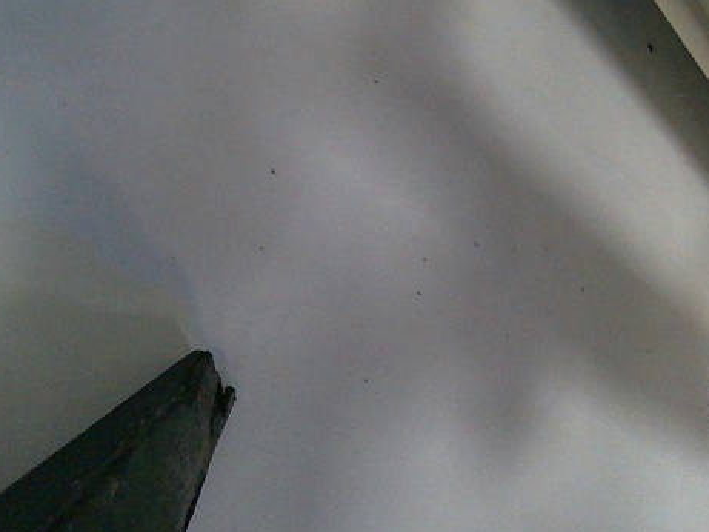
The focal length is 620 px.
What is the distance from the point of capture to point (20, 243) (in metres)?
0.089

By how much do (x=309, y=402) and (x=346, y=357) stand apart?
0.012 m

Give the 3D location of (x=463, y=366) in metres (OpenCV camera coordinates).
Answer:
(0.026, 0.024, 0.142)

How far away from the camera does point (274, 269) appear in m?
0.113

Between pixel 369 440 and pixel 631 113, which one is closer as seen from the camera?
pixel 369 440

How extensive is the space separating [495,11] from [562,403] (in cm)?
10.8

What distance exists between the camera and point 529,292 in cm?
16.1

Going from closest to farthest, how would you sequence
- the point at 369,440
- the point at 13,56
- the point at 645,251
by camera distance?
the point at 13,56 → the point at 369,440 → the point at 645,251

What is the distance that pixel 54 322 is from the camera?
0.090 meters

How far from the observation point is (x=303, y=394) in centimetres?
11.4

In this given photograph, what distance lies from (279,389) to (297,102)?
54mm

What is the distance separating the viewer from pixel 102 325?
0.094 meters

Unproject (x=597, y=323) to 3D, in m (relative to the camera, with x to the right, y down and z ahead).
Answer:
(0.074, 0.018, 0.182)

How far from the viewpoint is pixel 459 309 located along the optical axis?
0.142 metres

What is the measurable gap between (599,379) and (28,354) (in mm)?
152

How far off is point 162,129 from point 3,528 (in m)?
0.062

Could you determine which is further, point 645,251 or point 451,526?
point 645,251

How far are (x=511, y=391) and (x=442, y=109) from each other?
72 millimetres

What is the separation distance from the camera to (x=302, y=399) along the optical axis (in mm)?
114

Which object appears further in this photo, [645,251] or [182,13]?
[645,251]

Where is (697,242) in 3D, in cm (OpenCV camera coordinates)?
(13.8, -1.0, 23.7)

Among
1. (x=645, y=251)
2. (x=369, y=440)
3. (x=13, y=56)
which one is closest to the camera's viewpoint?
(x=13, y=56)

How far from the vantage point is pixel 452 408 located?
138mm
